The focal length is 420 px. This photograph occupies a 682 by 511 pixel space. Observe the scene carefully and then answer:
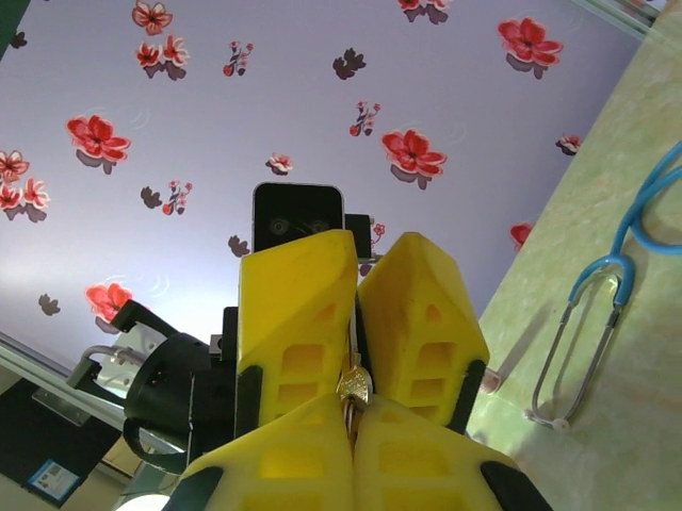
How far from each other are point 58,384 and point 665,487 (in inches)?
34.13

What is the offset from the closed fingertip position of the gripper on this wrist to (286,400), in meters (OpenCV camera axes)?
(-0.017, 0.001, 0.013)

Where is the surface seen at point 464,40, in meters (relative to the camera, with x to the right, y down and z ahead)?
(0.208, -0.373, 0.712)

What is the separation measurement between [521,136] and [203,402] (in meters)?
0.72

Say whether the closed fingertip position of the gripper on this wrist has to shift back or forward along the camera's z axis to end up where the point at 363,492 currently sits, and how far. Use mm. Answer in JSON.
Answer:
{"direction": "back", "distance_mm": 35}

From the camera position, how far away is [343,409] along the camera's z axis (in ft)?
0.27

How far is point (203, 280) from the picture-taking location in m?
0.74

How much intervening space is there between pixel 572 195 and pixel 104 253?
77.2cm

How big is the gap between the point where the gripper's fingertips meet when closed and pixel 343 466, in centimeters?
3.0

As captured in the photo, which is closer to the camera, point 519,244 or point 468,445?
point 468,445

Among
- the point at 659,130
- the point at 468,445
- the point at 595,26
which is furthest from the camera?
the point at 595,26

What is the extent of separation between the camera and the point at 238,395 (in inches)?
3.94

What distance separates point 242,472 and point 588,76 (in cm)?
85.6

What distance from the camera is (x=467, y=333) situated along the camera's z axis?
0.10m

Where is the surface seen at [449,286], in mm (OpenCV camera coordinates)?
(26, 8, 102)

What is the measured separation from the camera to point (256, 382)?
9.9 cm

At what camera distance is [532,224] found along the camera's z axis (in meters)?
0.72

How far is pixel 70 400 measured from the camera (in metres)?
0.73

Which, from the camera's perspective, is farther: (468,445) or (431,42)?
(431,42)

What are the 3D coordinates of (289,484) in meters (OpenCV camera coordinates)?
(-0.008, 0.033, 0.060)

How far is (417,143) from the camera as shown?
0.72 meters

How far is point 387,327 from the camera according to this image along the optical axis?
11.7 cm

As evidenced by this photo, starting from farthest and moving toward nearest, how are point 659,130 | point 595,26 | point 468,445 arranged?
point 595,26
point 659,130
point 468,445

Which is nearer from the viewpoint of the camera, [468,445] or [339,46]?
[468,445]

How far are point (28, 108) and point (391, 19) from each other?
2.145 ft

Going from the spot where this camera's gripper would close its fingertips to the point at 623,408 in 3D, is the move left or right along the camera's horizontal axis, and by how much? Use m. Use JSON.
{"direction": "right", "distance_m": 0.212}

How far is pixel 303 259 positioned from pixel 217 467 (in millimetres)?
49
